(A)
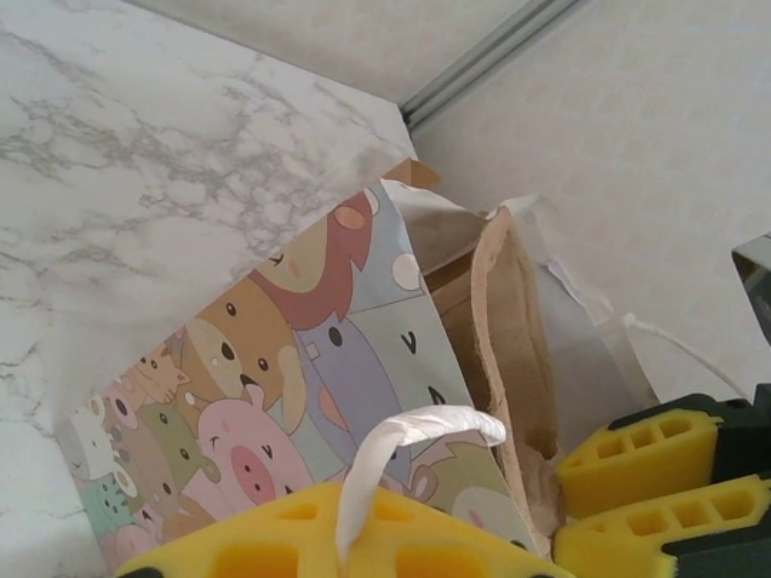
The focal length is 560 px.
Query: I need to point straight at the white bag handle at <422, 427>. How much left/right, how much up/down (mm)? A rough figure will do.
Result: right by 11 mm, then up by 20 mm
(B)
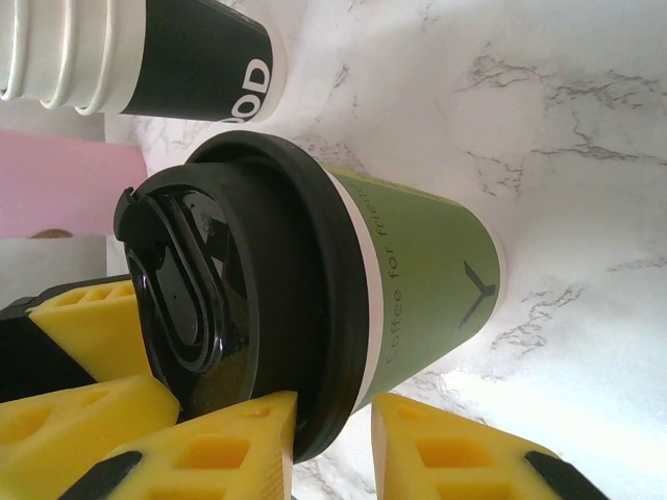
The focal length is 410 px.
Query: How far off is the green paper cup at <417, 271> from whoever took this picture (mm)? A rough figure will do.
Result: approximately 106 mm
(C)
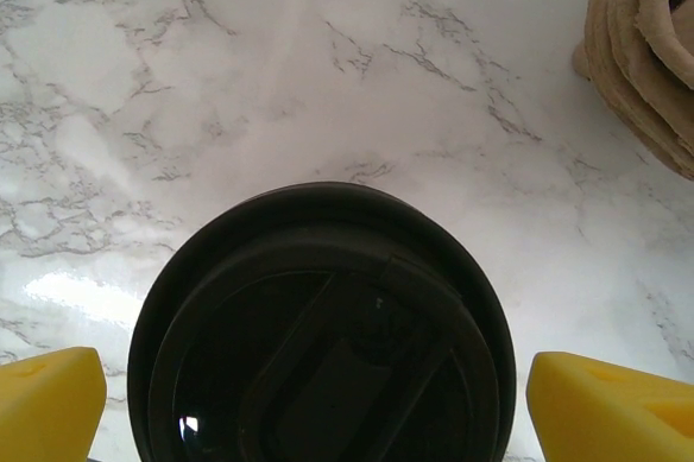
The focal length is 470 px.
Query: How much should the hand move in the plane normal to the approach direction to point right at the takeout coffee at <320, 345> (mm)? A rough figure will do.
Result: right by 1 mm, then up by 6 mm
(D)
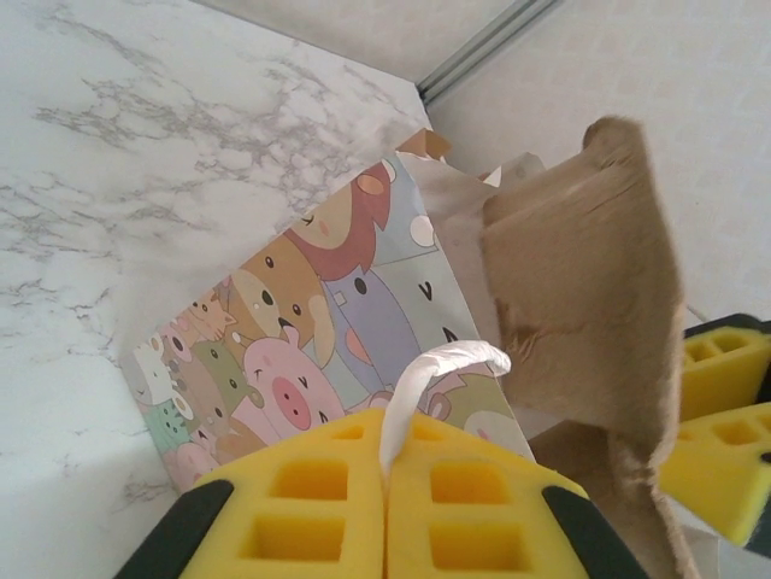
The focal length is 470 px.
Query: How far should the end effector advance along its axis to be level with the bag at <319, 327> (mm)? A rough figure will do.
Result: approximately 75 mm
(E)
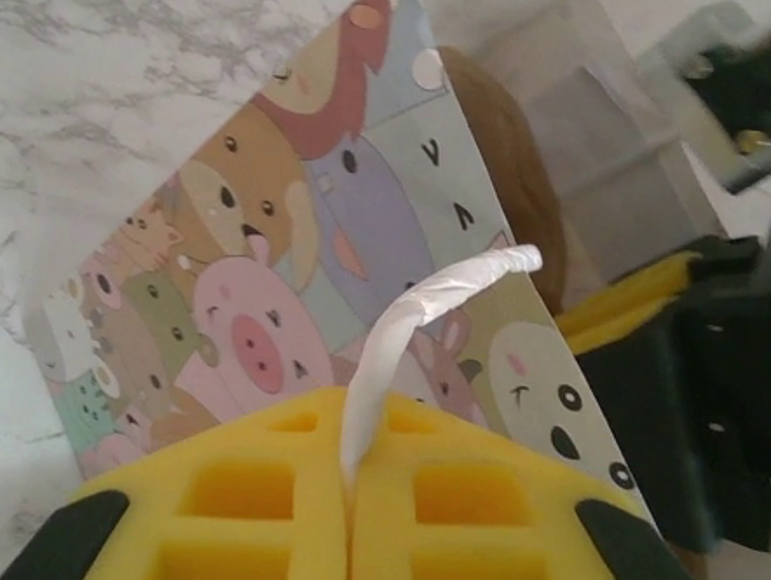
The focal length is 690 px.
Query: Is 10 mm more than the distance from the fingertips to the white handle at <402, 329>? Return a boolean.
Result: false
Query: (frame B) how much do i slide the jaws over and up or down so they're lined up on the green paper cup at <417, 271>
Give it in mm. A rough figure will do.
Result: right by 21 mm, then up by 23 mm
